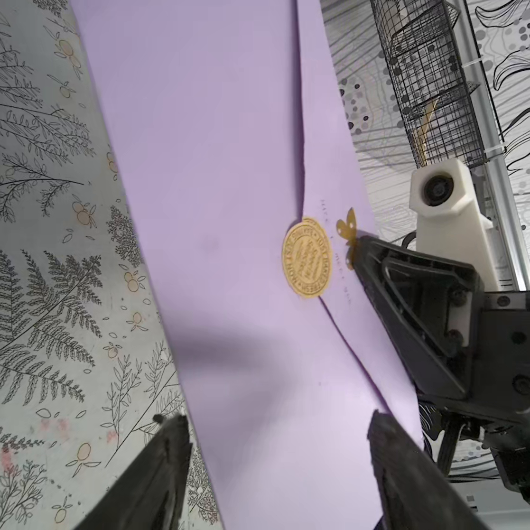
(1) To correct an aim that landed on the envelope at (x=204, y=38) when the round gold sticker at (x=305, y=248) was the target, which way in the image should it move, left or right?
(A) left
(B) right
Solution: B
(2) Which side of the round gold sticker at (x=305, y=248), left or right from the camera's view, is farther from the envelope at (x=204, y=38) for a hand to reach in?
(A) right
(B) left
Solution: A
